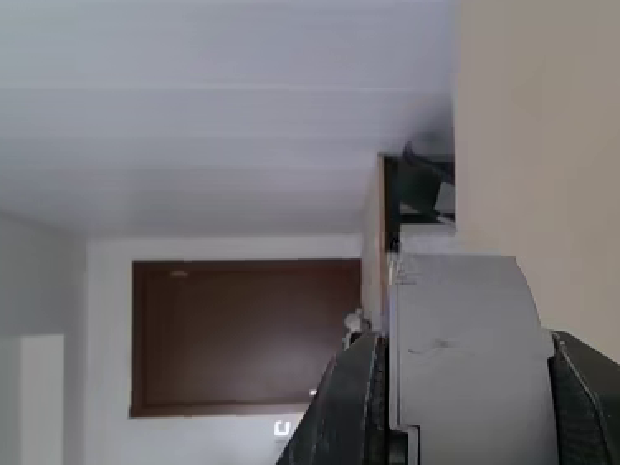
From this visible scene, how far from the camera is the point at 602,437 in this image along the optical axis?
6.8cm

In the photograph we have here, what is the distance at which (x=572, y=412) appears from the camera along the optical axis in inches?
2.99

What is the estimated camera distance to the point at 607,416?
69 mm

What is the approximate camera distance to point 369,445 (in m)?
0.071

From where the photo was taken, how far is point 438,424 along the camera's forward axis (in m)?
0.080

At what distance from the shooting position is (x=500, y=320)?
9.2 cm

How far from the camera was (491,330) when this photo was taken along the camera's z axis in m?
0.090

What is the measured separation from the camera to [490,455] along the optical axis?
0.077 meters

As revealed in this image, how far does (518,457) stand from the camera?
0.251ft
